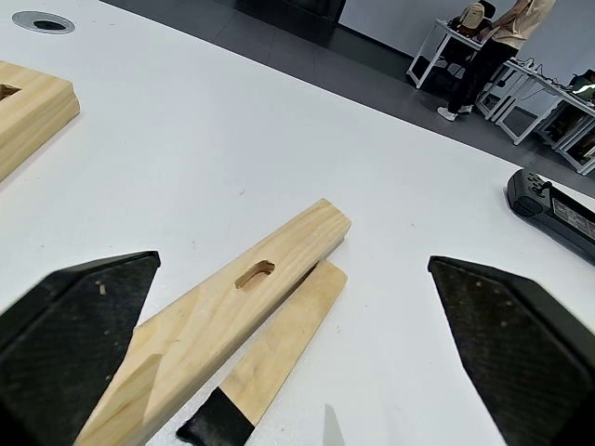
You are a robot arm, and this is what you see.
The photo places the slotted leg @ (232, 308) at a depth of 15.9 cm.
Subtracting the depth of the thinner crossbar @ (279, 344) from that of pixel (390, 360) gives 2.8 cm.
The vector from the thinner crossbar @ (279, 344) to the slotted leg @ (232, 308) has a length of 3.5 cm.
